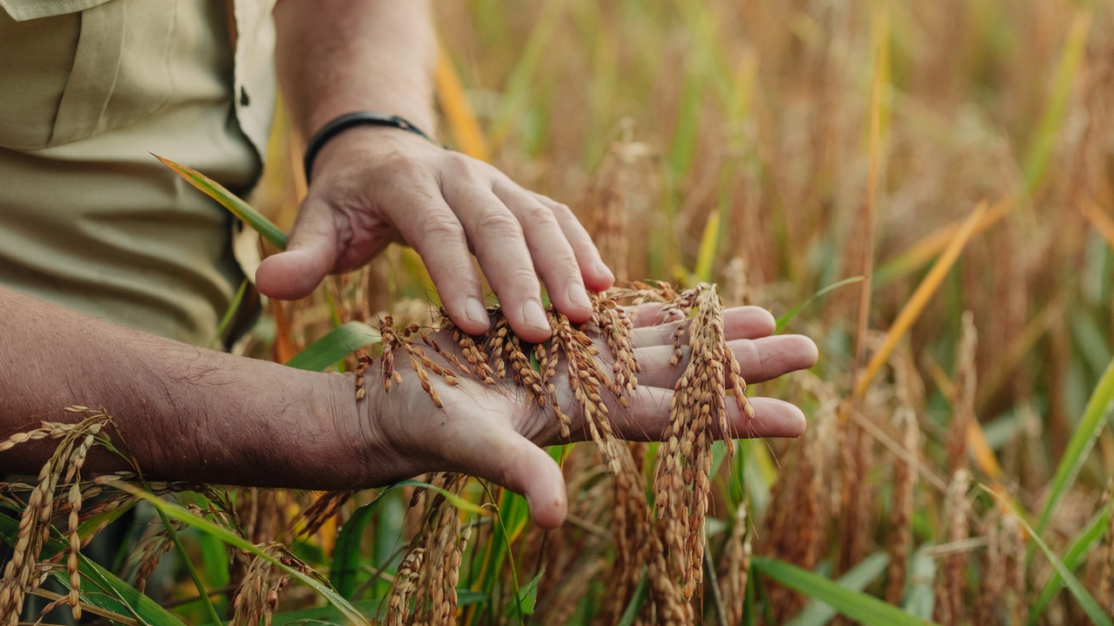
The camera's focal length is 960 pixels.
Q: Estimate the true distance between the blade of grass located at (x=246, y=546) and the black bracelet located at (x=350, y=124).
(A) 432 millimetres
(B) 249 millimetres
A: (B)
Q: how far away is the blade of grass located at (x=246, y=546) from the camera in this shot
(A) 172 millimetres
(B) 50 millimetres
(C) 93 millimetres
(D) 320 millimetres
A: (D)
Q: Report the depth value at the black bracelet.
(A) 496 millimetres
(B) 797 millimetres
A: (A)
